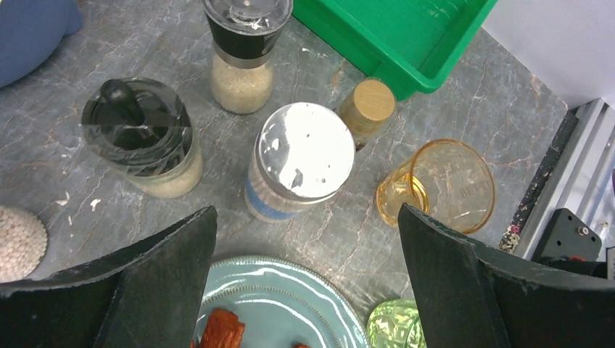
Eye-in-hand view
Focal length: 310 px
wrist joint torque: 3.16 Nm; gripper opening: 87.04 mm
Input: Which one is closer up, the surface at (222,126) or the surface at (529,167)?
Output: It's the surface at (222,126).
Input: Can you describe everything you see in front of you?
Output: I'm looking down at a speckled grey surface holding several jars and containers, a see-through amber glass and a blue-green plate with reddish-brown food-like pieces on it. A bright green plastic tray is at the top, and part of something blue shows in the upper left corner. My two dark gripper fingers reach in from the bottom of the view.
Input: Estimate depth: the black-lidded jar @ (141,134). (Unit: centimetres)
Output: It's roughly 19.2 centimetres from the lens.
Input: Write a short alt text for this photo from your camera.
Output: Jars, an amber glass and a blue-green plate sit on a speckled grey surface below two dark gripper fingers.
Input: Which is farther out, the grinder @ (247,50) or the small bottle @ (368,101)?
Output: I'd go with the grinder.
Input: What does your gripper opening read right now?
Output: My gripper opening reads 87.04 mm.
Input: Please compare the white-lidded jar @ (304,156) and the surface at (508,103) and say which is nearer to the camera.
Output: The white-lidded jar @ (304,156) is closer.
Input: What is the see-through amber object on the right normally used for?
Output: Holding drinks
